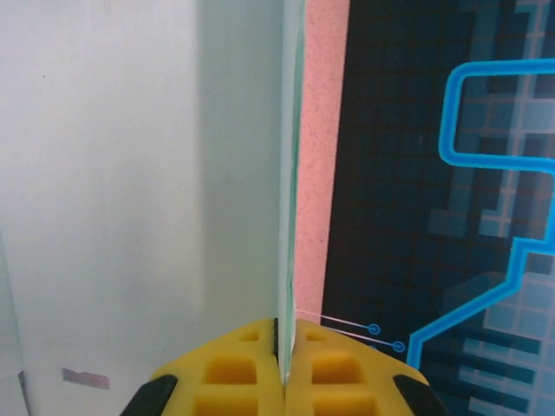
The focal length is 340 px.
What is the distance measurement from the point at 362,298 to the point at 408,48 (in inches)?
14.46

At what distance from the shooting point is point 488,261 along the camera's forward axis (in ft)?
1.484

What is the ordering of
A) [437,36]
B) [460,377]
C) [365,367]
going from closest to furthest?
[365,367], [437,36], [460,377]

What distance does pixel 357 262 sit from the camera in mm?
524

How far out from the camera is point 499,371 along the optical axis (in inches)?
18.19

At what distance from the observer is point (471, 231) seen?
457 mm

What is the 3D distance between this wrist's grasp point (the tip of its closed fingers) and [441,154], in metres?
0.442

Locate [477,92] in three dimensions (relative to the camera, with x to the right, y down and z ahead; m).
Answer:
(0.256, -0.154, 0.434)

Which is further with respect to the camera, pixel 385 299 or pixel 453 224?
pixel 385 299

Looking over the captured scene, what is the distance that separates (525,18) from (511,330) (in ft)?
1.297

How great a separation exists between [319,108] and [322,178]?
0.311 ft

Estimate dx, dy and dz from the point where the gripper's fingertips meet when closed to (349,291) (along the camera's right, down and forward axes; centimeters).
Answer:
(10.9, 9.2, 44.3)

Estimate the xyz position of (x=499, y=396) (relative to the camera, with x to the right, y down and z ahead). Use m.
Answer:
(0.305, 0.257, 0.466)

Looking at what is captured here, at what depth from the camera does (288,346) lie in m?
0.071

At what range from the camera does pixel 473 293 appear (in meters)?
0.465

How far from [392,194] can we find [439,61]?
0.186 metres

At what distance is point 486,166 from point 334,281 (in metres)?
0.270

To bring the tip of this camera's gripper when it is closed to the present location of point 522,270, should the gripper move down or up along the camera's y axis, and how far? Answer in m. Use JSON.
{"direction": "down", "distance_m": 0.043}

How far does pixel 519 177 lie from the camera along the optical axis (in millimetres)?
427

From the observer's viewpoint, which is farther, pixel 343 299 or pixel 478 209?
pixel 343 299

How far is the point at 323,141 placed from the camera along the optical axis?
454mm

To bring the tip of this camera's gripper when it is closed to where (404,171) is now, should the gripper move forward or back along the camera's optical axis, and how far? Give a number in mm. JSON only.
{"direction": "forward", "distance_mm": 388}

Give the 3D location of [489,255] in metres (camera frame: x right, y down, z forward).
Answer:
(0.282, 0.059, 0.451)

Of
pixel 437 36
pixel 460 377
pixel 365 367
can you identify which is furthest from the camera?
pixel 460 377

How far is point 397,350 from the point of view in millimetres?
516

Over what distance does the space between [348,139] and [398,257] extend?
7.52 inches

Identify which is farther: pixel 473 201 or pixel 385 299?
pixel 385 299
